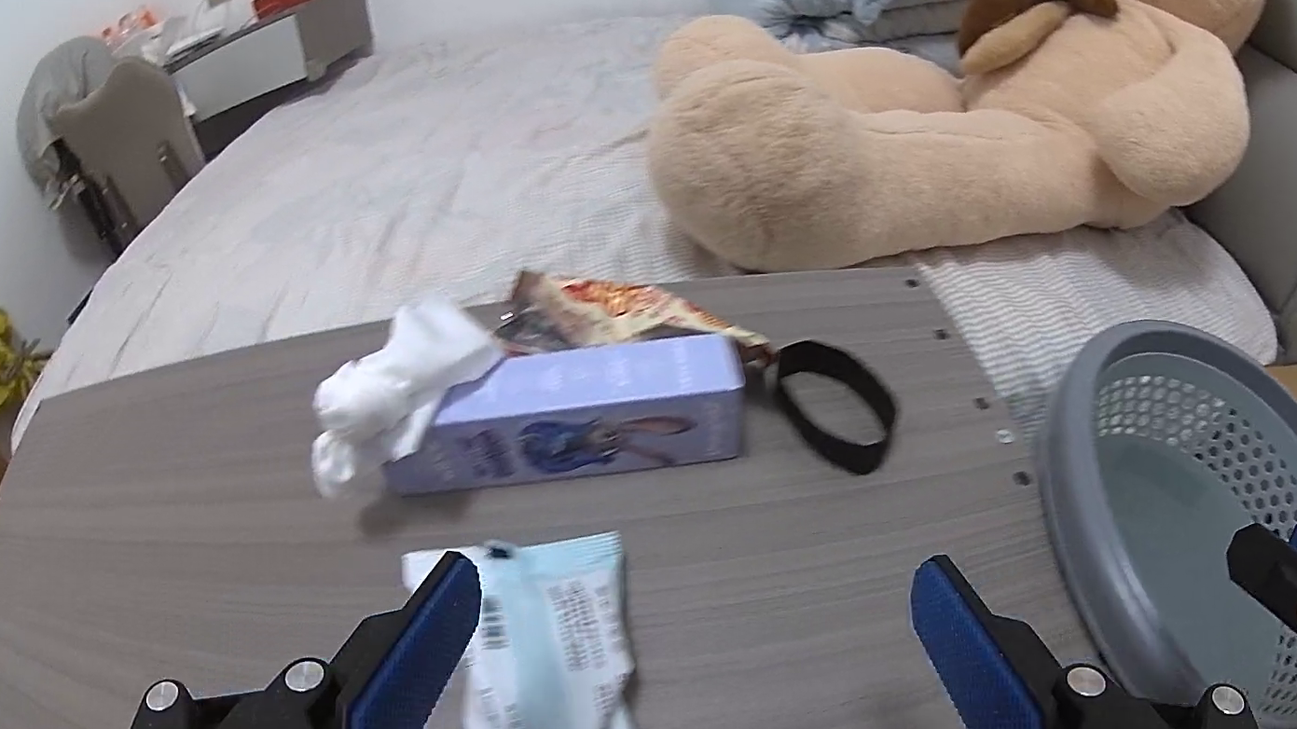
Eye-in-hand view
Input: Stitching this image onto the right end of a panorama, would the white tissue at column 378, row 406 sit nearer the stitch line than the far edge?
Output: Yes
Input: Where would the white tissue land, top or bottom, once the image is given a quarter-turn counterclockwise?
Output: Bottom
